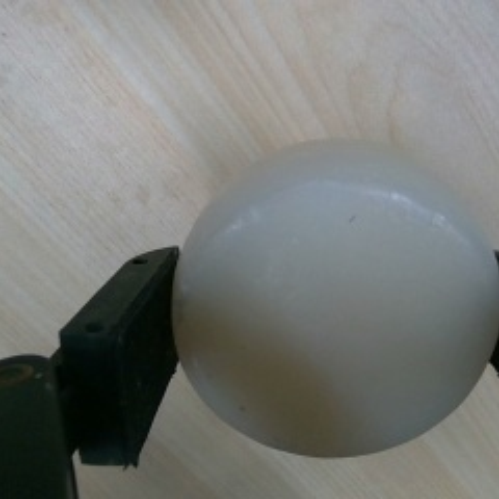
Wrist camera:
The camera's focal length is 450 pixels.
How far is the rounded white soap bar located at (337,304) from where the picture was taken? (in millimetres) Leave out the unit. 78
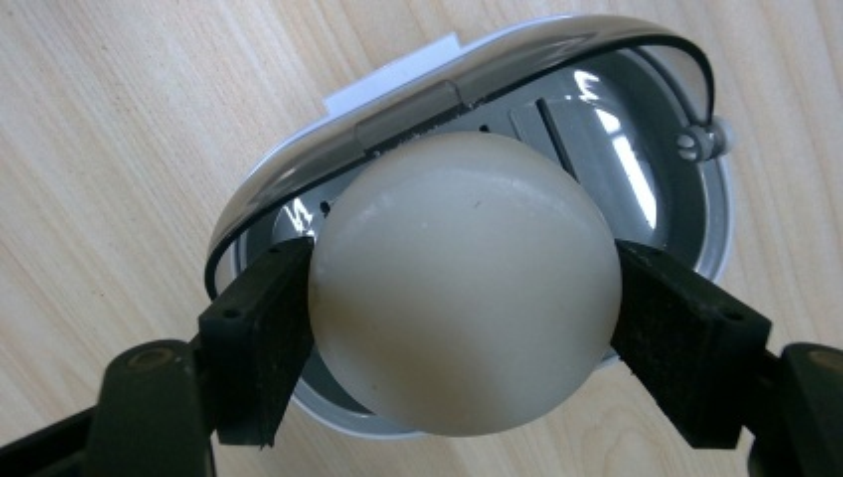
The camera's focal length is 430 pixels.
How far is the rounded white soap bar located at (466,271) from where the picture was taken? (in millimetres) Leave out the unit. 77
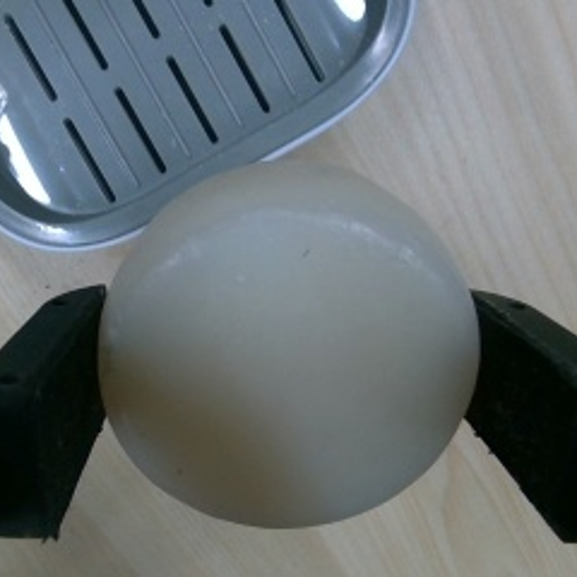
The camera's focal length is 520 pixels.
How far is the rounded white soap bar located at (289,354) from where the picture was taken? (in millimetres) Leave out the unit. 79
